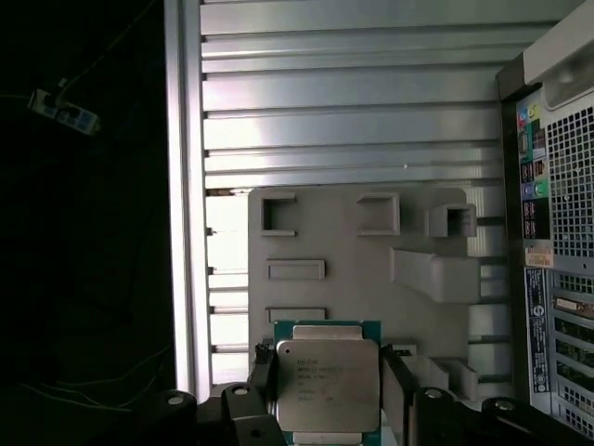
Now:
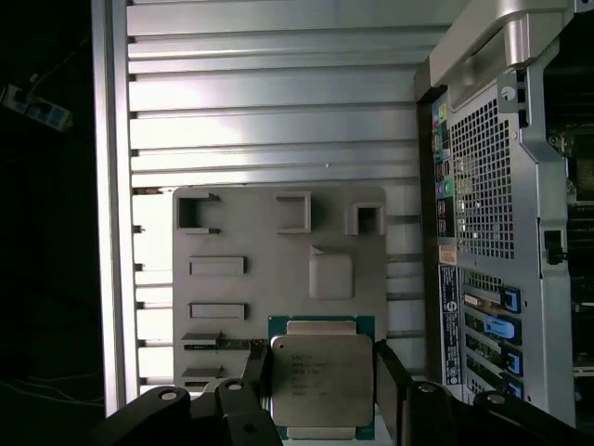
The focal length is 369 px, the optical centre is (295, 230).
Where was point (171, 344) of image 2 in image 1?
[246, 350]
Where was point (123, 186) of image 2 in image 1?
[196, 187]
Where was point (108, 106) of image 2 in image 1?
[181, 106]
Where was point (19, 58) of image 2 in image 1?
[49, 63]
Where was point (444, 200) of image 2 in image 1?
[533, 201]
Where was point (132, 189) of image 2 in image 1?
[205, 190]
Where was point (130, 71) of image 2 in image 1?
[203, 70]
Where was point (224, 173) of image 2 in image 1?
[299, 174]
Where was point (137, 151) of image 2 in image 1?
[208, 152]
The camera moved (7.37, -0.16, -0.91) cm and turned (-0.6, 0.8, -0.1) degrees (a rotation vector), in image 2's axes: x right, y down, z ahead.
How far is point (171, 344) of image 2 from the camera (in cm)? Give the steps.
In image 1: (246, 350)
Lens distortion: small
Corrected for the turn = (246, 350) rotated by (0.6, -0.8, 0.1) degrees = (241, 346)
Parallax in x = 241 - 171 = 70 px
Pixels from centre = 241 - 295 = -54 px
Depth = (focal length * move right - pixels from centre * move ahead) / parallax = (369 * 7.37 - (-54) * (-0.91)) / 70 = (2719.53 - 49.14) / 70 = 2670.39 / 70 = 38.1 cm
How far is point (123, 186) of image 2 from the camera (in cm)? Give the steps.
In image 1: (196, 187)
Lens distortion: small
Corrected for the turn = (196, 187) rotated by (0.6, -0.8, 0.1) degrees = (190, 183)
Parallax in x = 190 - 123 = 67 px
Pixels from centre = 190 - 295 = -105 px
Depth = (focal length * move right - pixels from centre * move ahead) / parallax = (369 * 7.37 - (-105) * (-0.91)) / 67 = (2719.53 - 95.55) / 67 = 2623.98 / 67 = 39.2 cm
